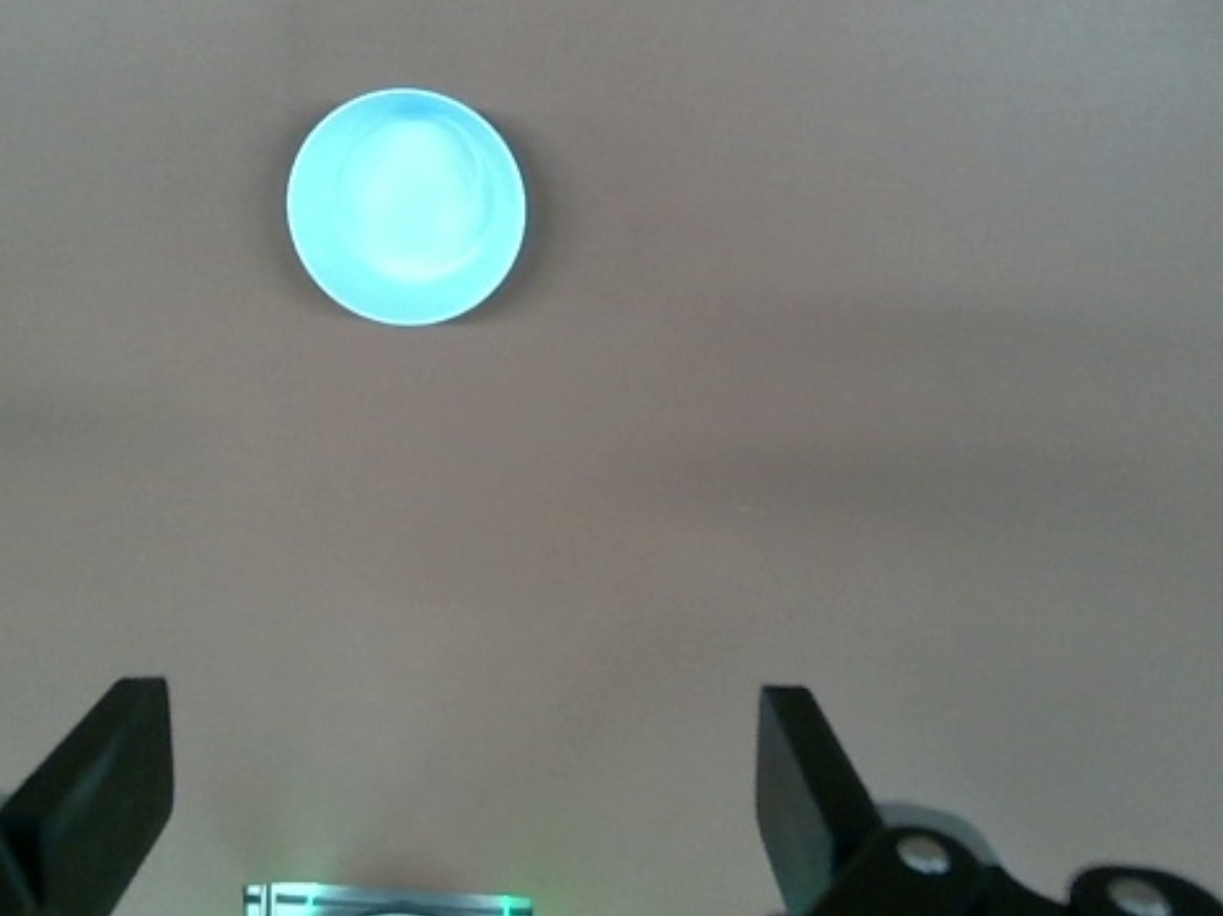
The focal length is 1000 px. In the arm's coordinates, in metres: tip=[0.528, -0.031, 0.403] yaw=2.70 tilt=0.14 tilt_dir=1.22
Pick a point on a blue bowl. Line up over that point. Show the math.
Blue bowl: pixel (407, 208)
Going straight down, the gripper lands at: (500, 279)
Gap right in the image ≈ -0.051 m
Gap up in the image ≈ 0.032 m
Image right, in the arm's axes = (cos(yaw), sin(yaw)) = (cos(2.70), sin(2.70)) = (-0.904, 0.427)
Image up, in the arm's axes = (-sin(yaw), cos(yaw)) = (-0.427, -0.904)
Move = gap right × image right + gap up × image up = -0.051 × (-0.904, 0.427) + 0.032 × (-0.427, -0.904) = (0.032, -0.051) m
Target = tip + move = (0.528, -0.031) + (0.032, -0.051) = (0.560, -0.082) m
Length of the move = √(0.032² + (-0.051)²) = 0.060 m
Lined up already (within 0.02 m)? 0.060 ≥ 0.02, so no
